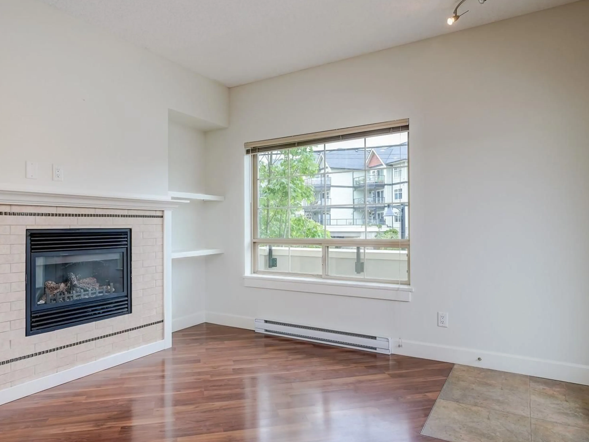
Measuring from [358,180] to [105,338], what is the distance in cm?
266

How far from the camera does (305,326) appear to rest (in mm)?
3837

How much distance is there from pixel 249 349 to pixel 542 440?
2.26m

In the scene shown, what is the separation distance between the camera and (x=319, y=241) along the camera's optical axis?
396cm

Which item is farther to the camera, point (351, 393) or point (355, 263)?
point (355, 263)

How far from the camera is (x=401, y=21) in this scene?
3.10 meters

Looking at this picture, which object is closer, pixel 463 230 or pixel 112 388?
pixel 112 388

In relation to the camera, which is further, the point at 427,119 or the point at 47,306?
the point at 427,119

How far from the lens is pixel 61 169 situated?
2790 mm

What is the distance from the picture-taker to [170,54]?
3.58m

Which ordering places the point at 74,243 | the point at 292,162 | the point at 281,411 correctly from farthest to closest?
the point at 292,162 → the point at 74,243 → the point at 281,411

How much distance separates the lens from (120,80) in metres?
3.25

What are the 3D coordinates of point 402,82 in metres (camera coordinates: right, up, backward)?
(0.95, 1.22, -3.48)

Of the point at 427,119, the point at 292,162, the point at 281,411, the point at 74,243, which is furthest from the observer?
the point at 292,162

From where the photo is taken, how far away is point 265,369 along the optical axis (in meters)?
3.03

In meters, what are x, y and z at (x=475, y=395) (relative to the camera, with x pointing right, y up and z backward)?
(1.21, -1.18, -2.60)

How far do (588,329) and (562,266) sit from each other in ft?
1.54

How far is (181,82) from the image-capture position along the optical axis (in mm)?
3830

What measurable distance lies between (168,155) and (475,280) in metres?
3.17

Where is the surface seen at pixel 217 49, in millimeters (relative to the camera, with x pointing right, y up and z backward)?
(-706, 1547, -3504)

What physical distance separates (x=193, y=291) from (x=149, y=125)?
1926mm

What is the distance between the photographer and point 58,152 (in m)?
2.78

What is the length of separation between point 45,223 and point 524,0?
148 inches
